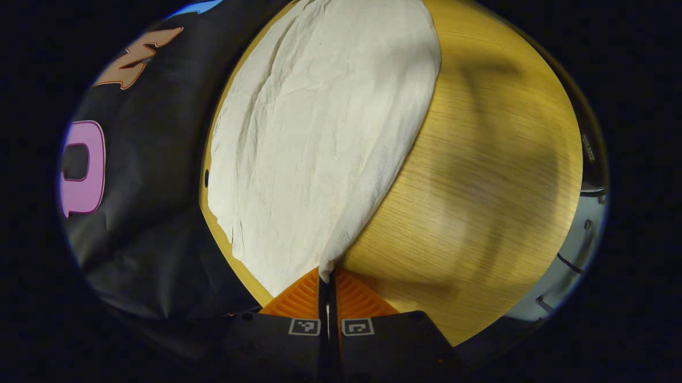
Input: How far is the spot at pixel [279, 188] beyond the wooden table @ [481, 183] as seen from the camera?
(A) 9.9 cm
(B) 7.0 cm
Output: (A)
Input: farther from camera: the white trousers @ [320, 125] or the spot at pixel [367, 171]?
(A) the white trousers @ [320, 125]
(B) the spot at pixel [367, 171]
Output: (A)
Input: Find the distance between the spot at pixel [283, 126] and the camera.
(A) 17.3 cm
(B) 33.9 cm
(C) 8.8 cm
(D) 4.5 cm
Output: (A)
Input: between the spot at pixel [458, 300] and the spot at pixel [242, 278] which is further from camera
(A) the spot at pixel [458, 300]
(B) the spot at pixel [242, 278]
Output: (B)
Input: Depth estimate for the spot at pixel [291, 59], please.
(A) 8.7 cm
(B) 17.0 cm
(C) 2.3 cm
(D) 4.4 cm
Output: (B)
